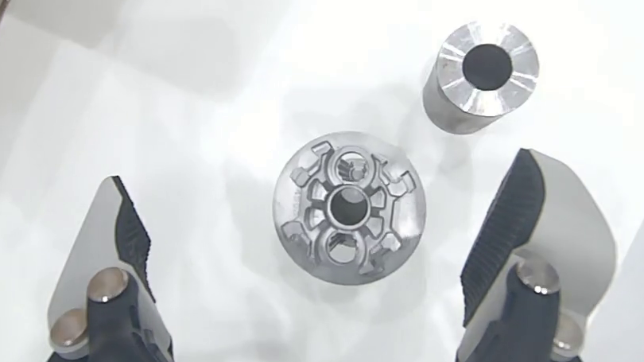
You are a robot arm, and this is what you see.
The ribbed metal disc less wide than 7 centimeters?
A: Yes
B: No

A

I want to know how far the ribbed metal disc at x=348, y=216 is from the short metal cylinder at x=487, y=77.
A: 24.6 centimeters
B: 16.5 centimeters
C: 7.4 centimeters
D: 11.0 centimeters

C

What depth would a depth sensor at the camera report for the short metal cylinder?
A: 14.4 centimeters
B: 7.8 centimeters

A

what is distance of the ribbed metal disc to the camera
A: 6.6 centimeters
B: 14.0 centimeters
C: 3.1 centimeters

B

